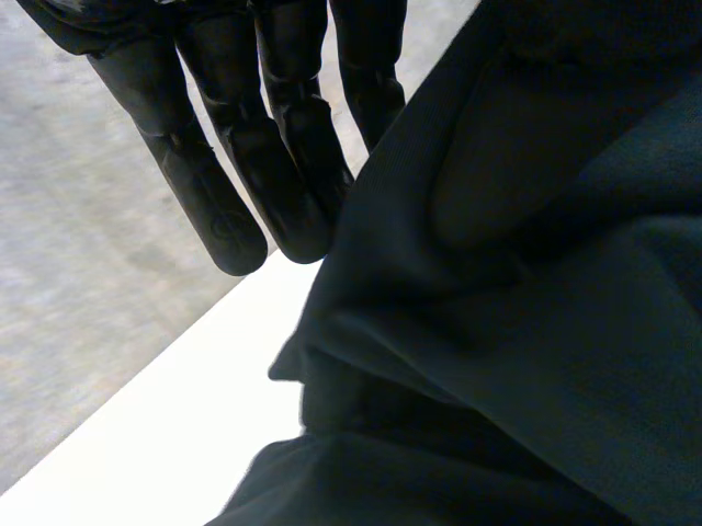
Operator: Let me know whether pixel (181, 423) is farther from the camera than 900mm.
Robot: No.
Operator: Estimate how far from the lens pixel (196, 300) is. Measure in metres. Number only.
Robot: 0.598
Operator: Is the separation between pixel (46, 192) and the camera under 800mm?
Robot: Yes.
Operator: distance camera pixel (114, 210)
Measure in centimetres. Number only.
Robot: 54.1
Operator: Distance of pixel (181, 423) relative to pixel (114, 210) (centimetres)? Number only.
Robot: 29.2
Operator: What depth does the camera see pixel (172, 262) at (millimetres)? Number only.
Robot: 581
